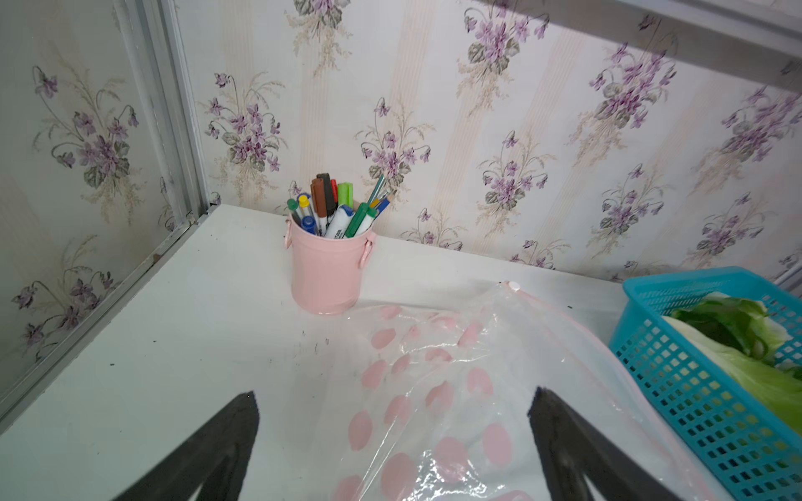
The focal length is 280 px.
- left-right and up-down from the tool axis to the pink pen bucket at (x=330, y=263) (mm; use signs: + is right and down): [-71, 65]
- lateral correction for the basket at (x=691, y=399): right
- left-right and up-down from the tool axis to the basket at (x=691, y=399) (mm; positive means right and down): [324, 190]
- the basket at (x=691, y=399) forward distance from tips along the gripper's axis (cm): 14
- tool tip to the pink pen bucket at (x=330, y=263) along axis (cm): 20
